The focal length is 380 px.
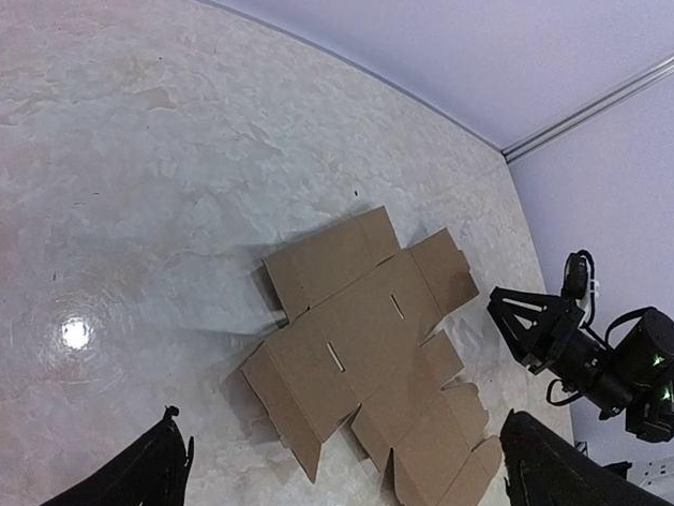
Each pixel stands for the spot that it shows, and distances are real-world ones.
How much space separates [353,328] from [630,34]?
77.2 centimetres

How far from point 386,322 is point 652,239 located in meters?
0.655

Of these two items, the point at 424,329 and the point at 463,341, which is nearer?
the point at 424,329

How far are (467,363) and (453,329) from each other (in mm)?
50

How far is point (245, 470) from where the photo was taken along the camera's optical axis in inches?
9.71

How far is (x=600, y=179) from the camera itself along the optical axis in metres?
0.713

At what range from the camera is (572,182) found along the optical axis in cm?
77.1

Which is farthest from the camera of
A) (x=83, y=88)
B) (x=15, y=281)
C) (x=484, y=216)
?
(x=484, y=216)

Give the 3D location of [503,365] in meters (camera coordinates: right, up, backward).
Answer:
(0.250, -0.169, -0.517)

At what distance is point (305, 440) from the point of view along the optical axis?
279 millimetres

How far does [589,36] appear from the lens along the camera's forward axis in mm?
523

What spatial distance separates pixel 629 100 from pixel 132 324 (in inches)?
39.80

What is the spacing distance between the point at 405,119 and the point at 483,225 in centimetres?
22.6

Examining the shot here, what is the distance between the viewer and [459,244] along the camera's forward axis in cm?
54.6

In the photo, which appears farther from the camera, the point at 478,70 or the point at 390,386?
the point at 478,70

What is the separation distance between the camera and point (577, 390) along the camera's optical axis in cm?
34.0

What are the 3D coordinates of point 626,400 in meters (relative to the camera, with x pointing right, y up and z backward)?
(0.306, -0.156, -0.297)

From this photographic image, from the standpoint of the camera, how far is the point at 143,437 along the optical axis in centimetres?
7.8

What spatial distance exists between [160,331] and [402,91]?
58.9 centimetres

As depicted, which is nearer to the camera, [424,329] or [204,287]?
[204,287]

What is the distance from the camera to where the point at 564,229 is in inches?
30.70

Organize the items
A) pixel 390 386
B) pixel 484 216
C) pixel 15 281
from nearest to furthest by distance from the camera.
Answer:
pixel 15 281 < pixel 390 386 < pixel 484 216

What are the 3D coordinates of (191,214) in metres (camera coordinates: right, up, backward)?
(-0.120, 0.031, -0.297)
